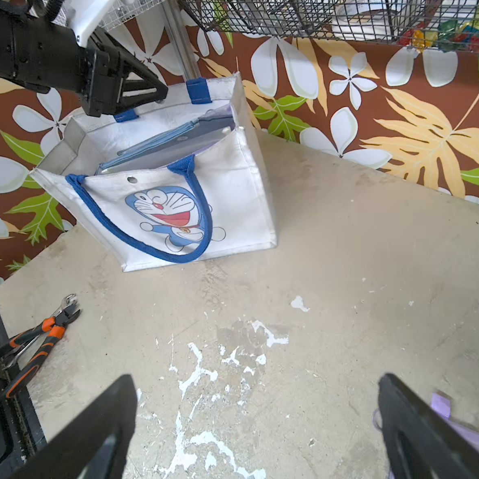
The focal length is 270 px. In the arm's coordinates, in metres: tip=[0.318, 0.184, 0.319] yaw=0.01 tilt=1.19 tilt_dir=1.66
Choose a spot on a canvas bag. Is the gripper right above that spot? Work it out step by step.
Canvas bag: at (144, 212)
Spot straight below the gripper: (307, 462)
Offset right in the image ≈ -0.220 m
Offset up in the image ≈ 0.293 m
Image right, in the arm's axes = (cos(yaw), sin(yaw)) = (cos(0.01), sin(0.01)) = (1.000, 0.010)
Image up, in the arm's axes = (-sin(yaw), cos(yaw)) = (-0.010, 1.000)
Move = offset right × image right + offset up × image up = -0.220 × (1.000, 0.010) + 0.293 × (-0.010, 1.000) = (-0.223, 0.291) m
Goal = tip + move = (0.318, 0.184) + (-0.223, 0.291) = (0.095, 0.475) m
Distance to move = √((-0.223)² + 0.291²) = 0.367 m
Lined up (within 0.02 m)? 0.367 ≥ 0.02, so no
